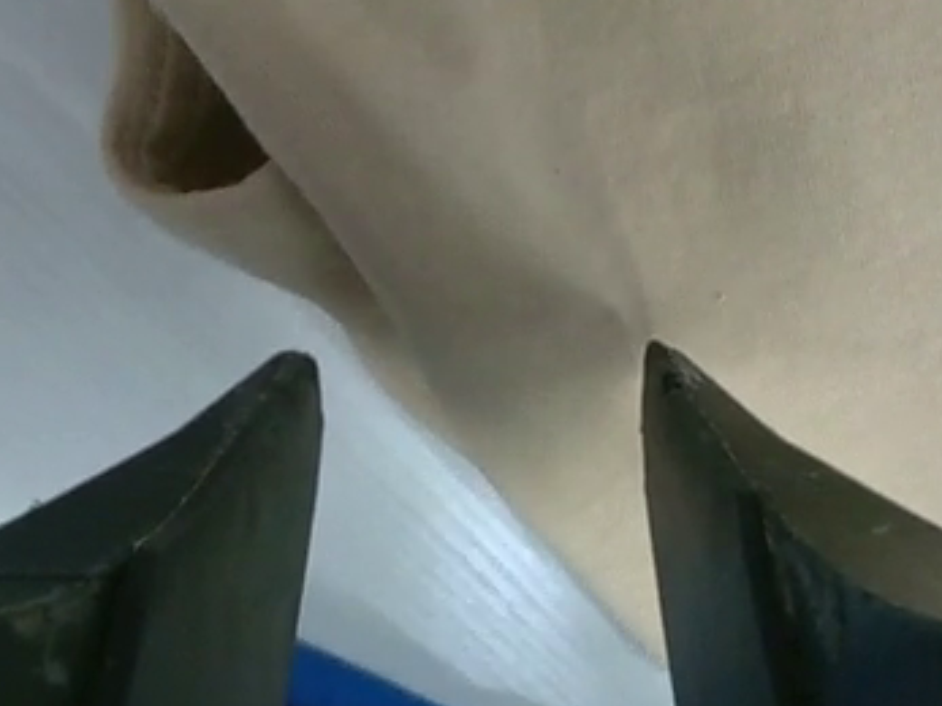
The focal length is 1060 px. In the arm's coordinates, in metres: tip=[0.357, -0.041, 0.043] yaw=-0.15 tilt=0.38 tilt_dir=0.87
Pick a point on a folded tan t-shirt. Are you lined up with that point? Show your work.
Folded tan t-shirt: pixel (891, 47)
Spot straight below the gripper: (463, 332)
Error right in the image: about 0.065 m
Error up in the image: about 0.036 m
Image right, in the arm's axes = (cos(yaw), sin(yaw)) = (cos(-0.15), sin(-0.15)) = (0.989, -0.149)
Image up, in the arm's axes = (-sin(yaw), cos(yaw)) = (0.149, 0.989)
Move = error right * image right + error up * image up = 0.065 * (0.989, -0.149) + 0.036 * (0.149, 0.989) = (0.070, 0.026) m
Goal = tip + move = (0.357, -0.041) + (0.070, 0.026) = (0.427, -0.015) m
Distance to move = sqrt(0.070^2 + 0.026^2) = 0.075 m
Lined up (within 0.02 m)? 0.075 >= 0.02, so no
